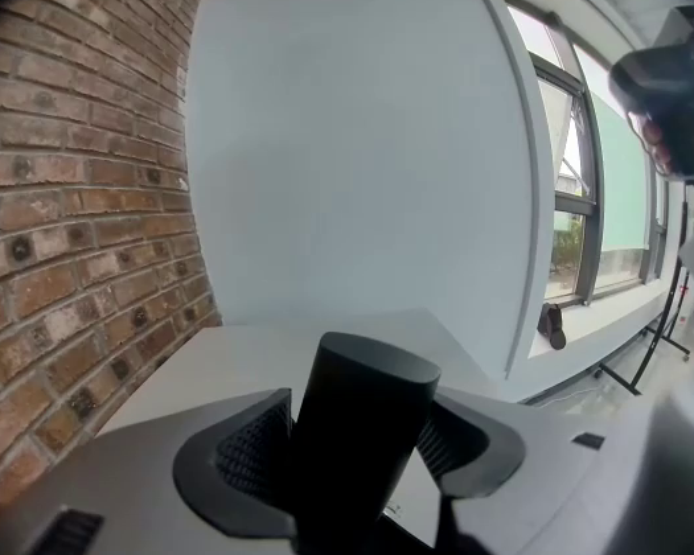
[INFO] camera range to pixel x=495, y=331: 623 mm
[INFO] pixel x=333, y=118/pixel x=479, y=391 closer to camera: pixel x=479, y=391
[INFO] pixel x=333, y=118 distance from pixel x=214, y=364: 626 mm
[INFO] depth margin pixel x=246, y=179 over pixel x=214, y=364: 137 mm
